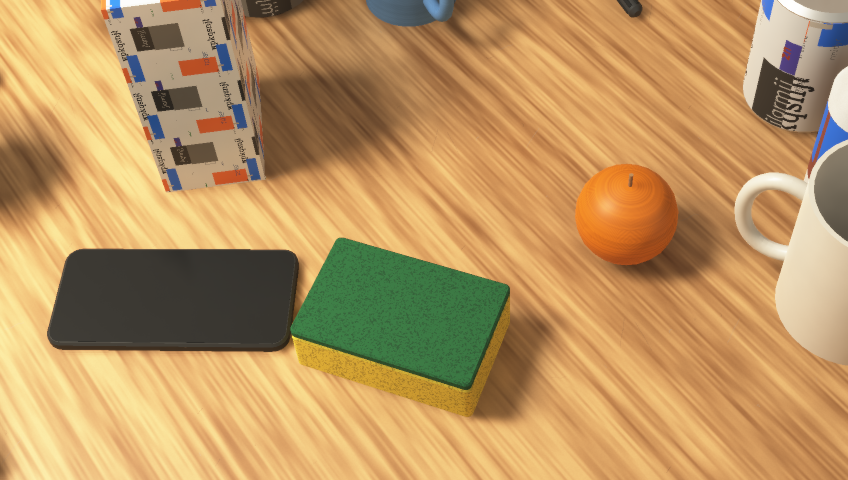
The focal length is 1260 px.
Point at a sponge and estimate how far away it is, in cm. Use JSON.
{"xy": [402, 325], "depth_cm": 73.4}
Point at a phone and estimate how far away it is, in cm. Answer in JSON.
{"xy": [175, 300], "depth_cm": 79.0}
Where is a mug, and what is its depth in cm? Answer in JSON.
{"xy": [809, 253], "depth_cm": 70.1}
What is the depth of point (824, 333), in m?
0.732
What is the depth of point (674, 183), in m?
0.833
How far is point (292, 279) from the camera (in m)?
0.795
